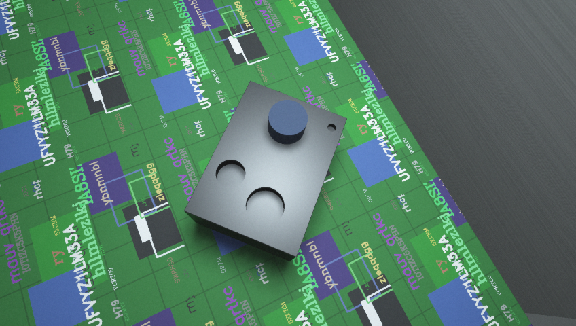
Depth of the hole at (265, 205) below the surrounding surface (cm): 1.6 cm
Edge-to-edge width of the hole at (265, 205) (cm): 4.3 cm
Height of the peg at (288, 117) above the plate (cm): 2.6 cm
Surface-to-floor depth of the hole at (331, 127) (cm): 0.8 cm
